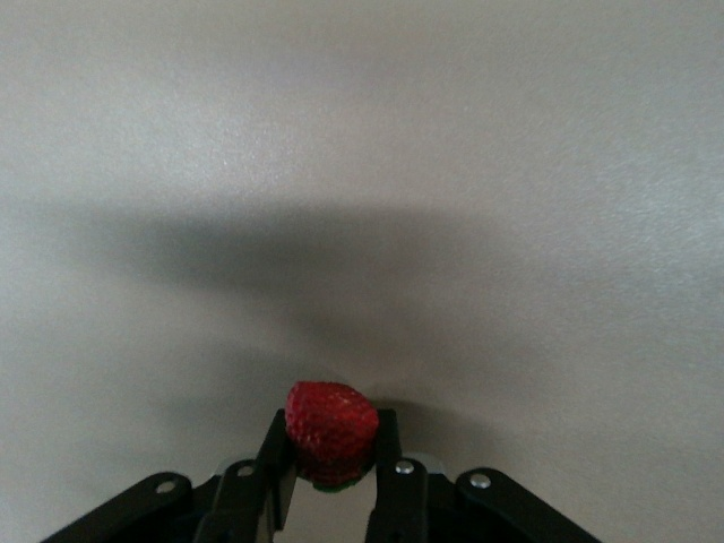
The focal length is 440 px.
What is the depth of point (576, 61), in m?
0.135
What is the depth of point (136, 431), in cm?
19.3
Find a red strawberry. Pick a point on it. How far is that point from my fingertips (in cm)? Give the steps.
Where the fingertips would meet: pixel (336, 432), depth ~ 16.4 cm
Red strawberry: pixel (330, 424), depth ~ 13.2 cm
Ahead = object depth - fingertip depth = 13.2 - 16.4 = -3.2 cm
Right of the fingertips ~ 0.1 cm
Down from the fingertips ~ -1.4 cm
Straight-line distance = sqrt(ahead**2 + right**2 + down**2) = sqrt((-3.2)**2 + 0.1**2 + (-1.4)**2) = 3.5 cm
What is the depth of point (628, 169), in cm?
13.3
